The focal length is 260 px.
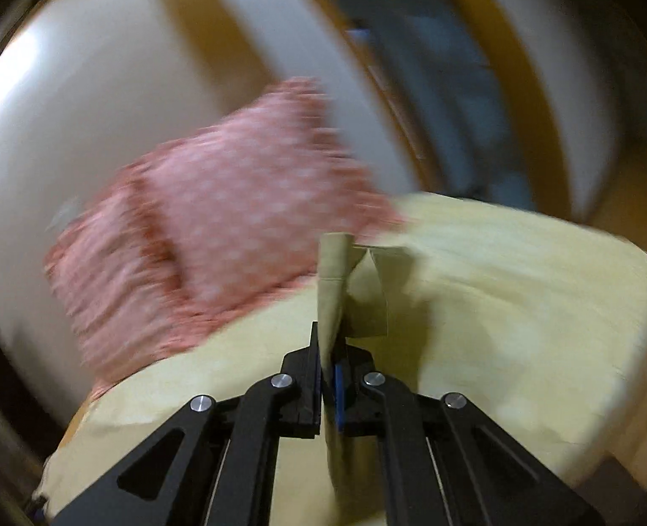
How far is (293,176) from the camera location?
0.453 meters

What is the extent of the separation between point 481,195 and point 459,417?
5.268ft

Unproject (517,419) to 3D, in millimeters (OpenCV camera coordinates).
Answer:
(111, 90, 97)

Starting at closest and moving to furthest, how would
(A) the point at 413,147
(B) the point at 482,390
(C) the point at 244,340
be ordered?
(B) the point at 482,390 → (C) the point at 244,340 → (A) the point at 413,147

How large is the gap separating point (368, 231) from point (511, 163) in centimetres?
119.6

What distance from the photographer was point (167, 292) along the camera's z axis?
51.9cm

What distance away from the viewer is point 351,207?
477 millimetres

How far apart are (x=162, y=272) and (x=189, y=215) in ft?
0.590

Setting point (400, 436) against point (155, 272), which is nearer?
point (400, 436)

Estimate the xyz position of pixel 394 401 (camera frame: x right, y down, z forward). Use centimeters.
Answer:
(2.1, 4.0, 6.6)

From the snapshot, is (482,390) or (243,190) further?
(243,190)

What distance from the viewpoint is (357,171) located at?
522 millimetres

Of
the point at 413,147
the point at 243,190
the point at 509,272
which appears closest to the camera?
the point at 509,272

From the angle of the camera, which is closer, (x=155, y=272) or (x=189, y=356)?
(x=189, y=356)

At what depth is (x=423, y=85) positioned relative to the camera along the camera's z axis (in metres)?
1.194

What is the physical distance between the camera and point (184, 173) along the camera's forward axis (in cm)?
46.3

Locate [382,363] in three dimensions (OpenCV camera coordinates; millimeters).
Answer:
(49, 84, 202)

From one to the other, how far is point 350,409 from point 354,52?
2.724 feet

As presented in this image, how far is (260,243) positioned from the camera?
17.69 inches

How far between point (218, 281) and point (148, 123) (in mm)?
502

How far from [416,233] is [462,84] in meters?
1.267

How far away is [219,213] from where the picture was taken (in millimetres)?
451

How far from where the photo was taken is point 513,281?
0.193 metres
